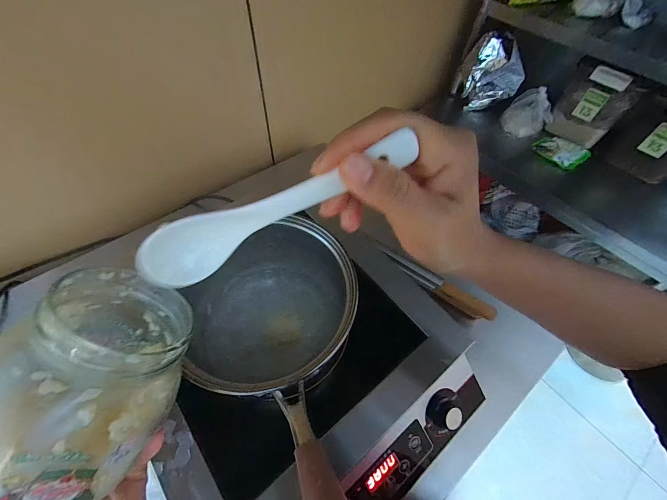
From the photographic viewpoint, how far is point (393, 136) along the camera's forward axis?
0.144 m

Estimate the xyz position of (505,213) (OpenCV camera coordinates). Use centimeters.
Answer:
(75.5, -16.2, 134.9)

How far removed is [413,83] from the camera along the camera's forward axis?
1.213m

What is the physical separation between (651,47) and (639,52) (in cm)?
3.4

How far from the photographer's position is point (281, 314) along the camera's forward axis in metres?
0.423

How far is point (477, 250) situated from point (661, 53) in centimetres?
109.4

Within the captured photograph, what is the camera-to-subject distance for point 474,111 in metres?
1.139

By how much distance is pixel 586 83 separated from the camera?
903mm

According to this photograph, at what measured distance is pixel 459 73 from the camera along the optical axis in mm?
1096

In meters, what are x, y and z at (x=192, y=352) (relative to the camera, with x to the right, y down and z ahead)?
(-0.175, 0.127, 0.382)

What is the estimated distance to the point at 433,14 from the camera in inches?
40.73

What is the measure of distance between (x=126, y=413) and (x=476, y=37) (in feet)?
4.225

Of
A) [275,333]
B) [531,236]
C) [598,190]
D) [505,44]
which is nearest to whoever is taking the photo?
[275,333]

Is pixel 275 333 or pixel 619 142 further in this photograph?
pixel 619 142

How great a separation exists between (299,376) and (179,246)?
0.549 feet

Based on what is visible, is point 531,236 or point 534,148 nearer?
point 534,148

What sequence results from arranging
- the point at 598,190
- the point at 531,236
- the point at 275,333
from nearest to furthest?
the point at 275,333, the point at 598,190, the point at 531,236

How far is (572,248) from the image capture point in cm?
111.2

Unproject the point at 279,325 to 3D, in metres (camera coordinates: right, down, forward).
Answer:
(-0.073, 0.103, 0.416)

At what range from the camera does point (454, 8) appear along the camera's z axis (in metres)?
0.989

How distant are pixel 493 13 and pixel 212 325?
1.172 meters

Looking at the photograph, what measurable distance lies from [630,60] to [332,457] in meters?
1.282

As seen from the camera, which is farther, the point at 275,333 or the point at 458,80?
the point at 458,80
